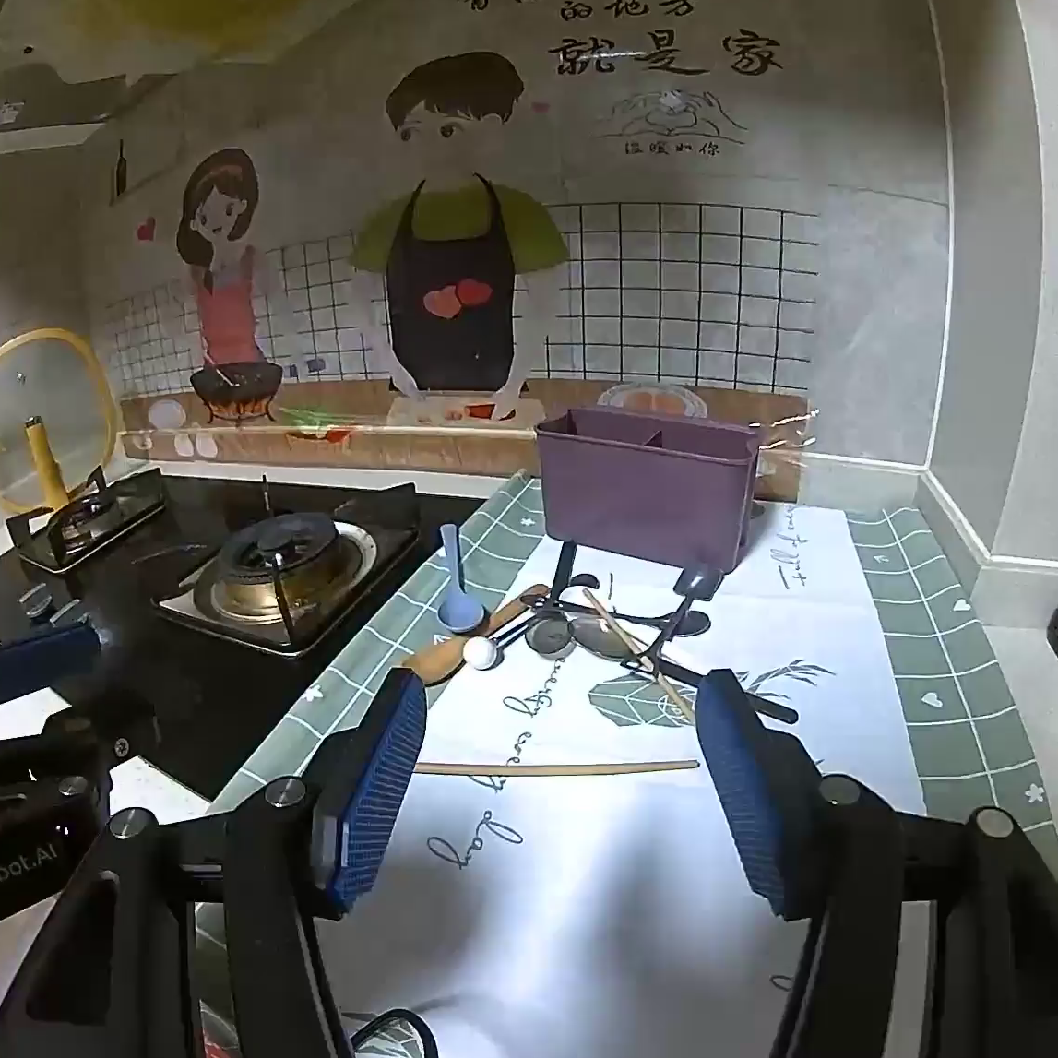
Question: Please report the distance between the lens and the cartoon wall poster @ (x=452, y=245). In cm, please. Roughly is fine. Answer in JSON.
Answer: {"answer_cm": 57}

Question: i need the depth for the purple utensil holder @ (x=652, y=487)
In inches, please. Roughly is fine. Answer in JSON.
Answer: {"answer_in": 18}

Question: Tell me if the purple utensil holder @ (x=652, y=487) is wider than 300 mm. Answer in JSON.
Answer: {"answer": false}

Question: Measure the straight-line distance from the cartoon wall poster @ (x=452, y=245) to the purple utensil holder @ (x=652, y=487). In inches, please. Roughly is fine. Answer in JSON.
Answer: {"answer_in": 14}

